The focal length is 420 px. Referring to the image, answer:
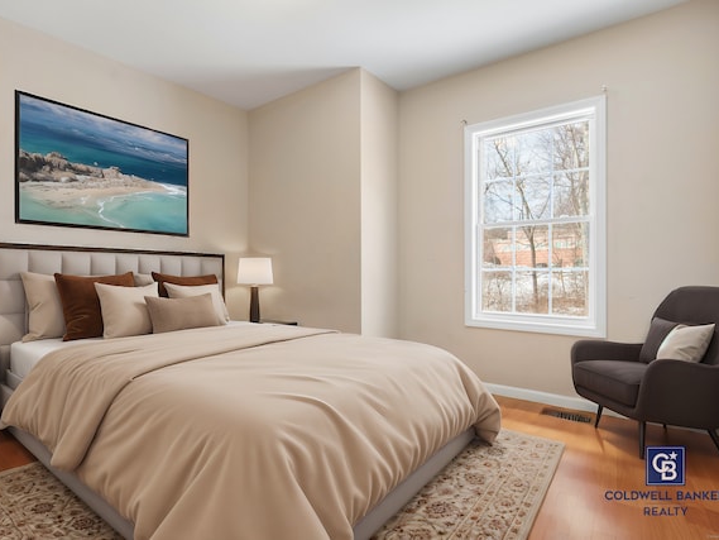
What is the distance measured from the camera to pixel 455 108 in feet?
12.7

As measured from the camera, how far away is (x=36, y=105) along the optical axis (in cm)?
299

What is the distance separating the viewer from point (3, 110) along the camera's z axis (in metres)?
2.83

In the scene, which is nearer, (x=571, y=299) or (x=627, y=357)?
(x=627, y=357)

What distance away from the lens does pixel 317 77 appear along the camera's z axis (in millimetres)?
3907

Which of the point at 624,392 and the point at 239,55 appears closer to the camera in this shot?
the point at 624,392

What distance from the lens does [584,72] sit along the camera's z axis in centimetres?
327

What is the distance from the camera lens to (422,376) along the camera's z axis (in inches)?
81.6

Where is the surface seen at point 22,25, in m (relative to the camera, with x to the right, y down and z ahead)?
(-2.43, -1.75, 2.93)

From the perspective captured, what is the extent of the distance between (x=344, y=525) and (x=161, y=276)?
275 cm

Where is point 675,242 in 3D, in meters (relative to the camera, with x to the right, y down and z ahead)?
(2.15, -0.19, 2.92)

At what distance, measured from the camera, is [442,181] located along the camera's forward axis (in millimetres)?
3936

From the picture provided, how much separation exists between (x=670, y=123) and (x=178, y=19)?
3.51m

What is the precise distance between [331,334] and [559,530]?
1595 mm

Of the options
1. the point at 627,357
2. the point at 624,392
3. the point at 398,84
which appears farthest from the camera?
the point at 398,84

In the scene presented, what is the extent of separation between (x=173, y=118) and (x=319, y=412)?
3.52 meters

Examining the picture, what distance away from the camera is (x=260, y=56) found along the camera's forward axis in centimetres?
349

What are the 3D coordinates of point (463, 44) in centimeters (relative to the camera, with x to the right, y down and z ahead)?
(82, -180, 337)

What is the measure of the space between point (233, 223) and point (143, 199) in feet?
3.21

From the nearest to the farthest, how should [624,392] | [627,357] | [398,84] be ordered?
1. [624,392]
2. [627,357]
3. [398,84]

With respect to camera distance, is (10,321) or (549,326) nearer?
(10,321)

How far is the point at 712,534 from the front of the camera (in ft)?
5.65

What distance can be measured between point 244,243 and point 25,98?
86.7 inches
